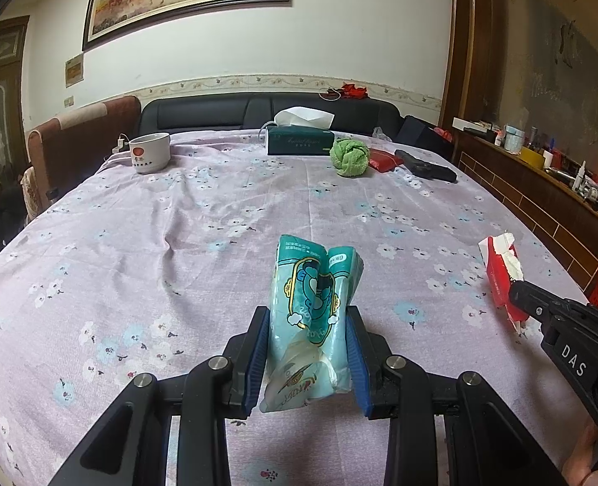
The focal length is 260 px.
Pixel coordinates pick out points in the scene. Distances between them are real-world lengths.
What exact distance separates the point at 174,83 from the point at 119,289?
6.467 feet

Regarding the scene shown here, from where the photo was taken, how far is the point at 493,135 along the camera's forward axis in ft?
2.75

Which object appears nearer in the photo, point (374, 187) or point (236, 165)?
point (374, 187)

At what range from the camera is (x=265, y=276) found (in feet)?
0.71

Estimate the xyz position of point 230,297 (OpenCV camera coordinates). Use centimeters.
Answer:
(-5.3, 4.2, 19.1)

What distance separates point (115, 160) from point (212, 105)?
3.991 ft

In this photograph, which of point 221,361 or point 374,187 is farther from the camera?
point 374,187

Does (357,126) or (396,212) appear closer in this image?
(396,212)

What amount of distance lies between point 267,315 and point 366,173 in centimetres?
40.8

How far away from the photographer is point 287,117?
0.53 m

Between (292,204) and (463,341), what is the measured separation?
25.3cm

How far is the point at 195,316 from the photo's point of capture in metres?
0.17

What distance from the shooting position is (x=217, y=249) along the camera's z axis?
0.24 metres

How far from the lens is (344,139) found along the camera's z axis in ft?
1.51

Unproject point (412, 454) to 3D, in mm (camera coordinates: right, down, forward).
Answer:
(25, 48, 40)

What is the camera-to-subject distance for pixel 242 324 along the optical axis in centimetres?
17.1

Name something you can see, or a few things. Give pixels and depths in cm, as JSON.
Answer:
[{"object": "teal tissue pack", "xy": [313, 290], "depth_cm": 11.5}, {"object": "flowered tablecloth", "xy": [142, 241], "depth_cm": 24.1}, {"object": "red carton", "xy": [498, 269], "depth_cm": 15.9}]

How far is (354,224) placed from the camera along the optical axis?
297 mm
